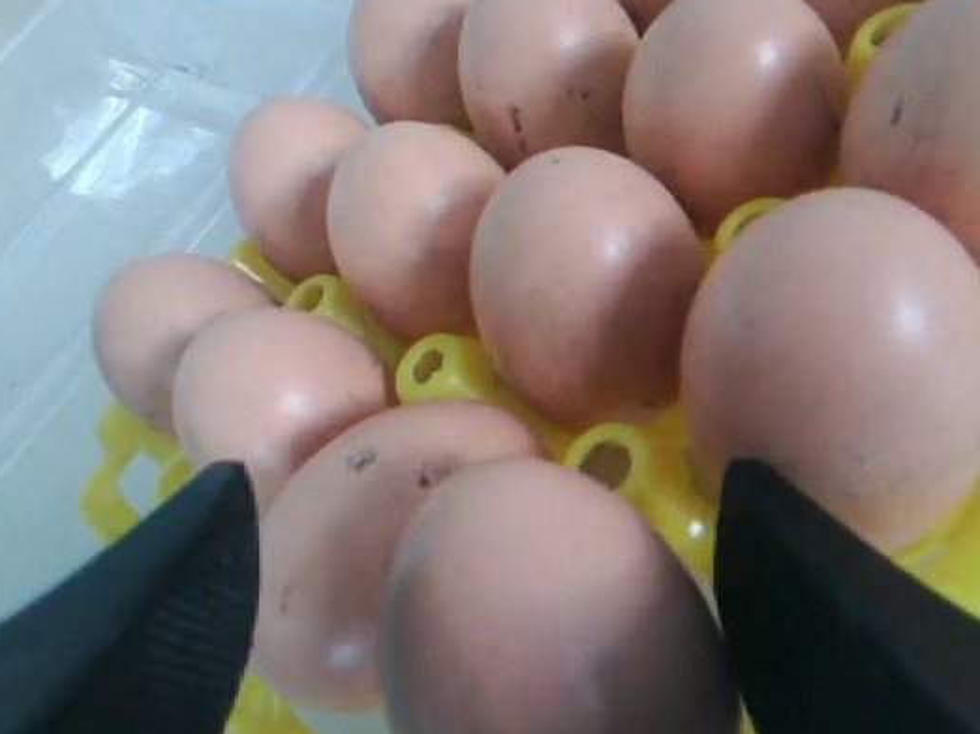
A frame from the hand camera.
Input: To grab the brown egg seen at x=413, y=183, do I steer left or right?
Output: Left, I think.
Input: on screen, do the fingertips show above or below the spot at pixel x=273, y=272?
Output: The fingertips appear below the spot at pixel x=273, y=272 in the camera image.
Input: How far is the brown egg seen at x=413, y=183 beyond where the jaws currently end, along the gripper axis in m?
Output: About 0.071 metres, forward only.
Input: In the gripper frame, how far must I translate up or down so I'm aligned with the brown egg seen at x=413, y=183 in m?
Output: The brown egg seen at x=413, y=183 is 0.027 metres up.
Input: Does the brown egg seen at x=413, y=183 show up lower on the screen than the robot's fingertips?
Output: No.
